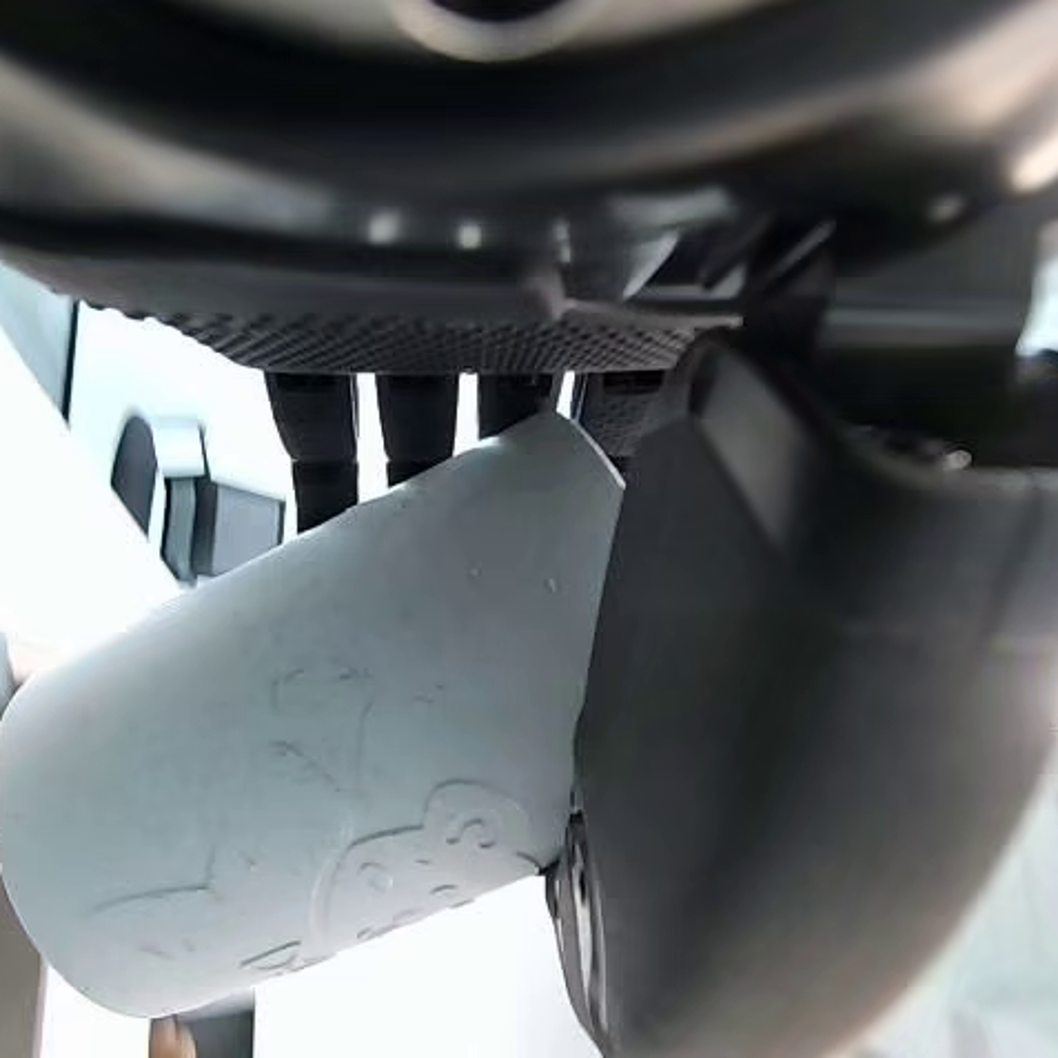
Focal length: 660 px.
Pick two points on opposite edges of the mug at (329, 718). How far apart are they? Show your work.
True size ~ 5.4 cm
Endpoints: (250, 561), (430, 915)
Apparent size = sqrt((430 - 250)**2 + (915 - 561)**2) = 397 px
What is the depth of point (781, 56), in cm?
3.8
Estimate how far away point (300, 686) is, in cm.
8.3
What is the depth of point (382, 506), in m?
0.094
